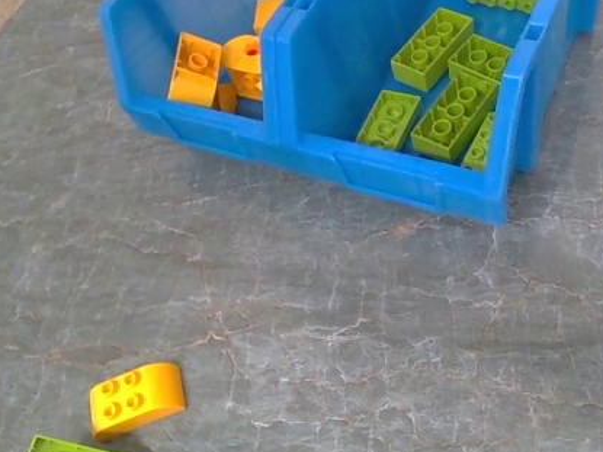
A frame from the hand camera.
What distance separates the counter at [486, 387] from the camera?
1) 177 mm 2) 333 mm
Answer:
2
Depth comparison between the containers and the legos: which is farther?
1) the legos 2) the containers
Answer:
1
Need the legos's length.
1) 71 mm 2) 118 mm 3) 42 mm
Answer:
1
